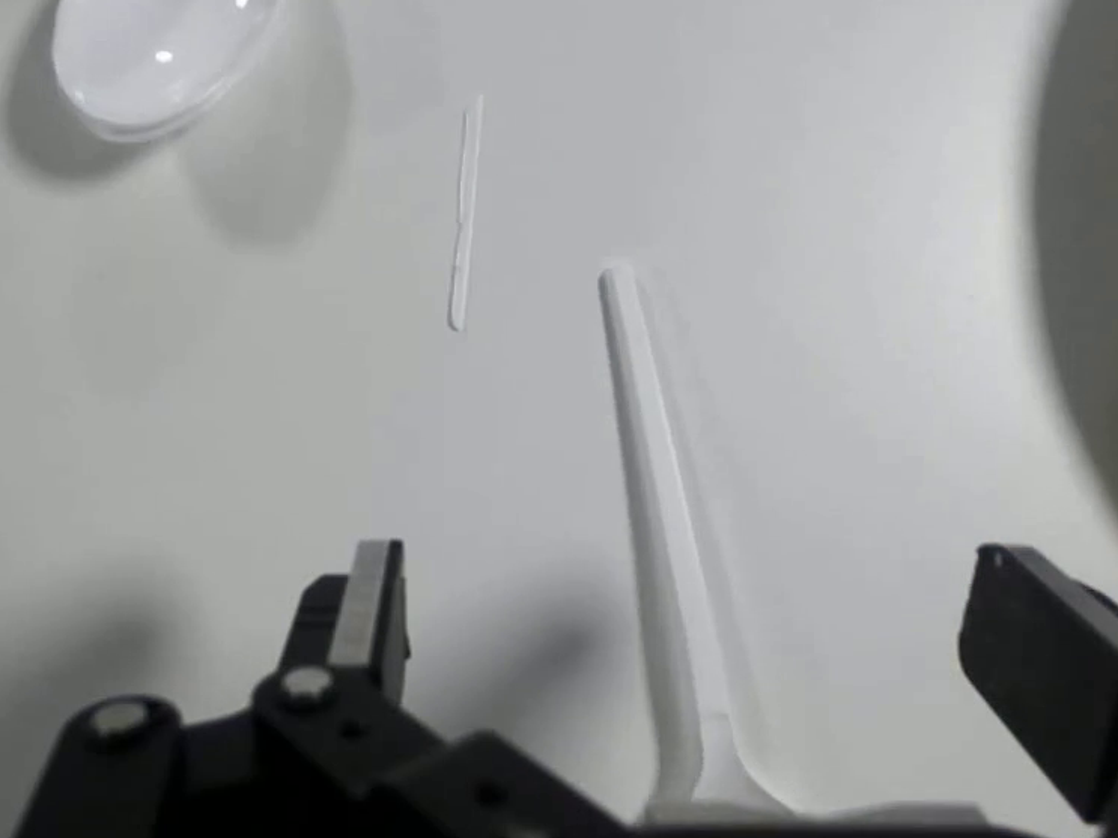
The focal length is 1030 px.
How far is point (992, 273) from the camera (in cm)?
21.9
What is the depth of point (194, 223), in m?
0.22
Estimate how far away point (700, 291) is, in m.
0.22
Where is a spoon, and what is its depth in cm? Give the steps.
Position in the image: (167, 5)
Endpoints: (54, 26), (270, 26)
Span in the image = 270 - 54 = 216 px
Real span: about 4.0 cm
Depth = focal length * real span / span in the image = 1030 * 4.0 / 216 = 19.1 cm
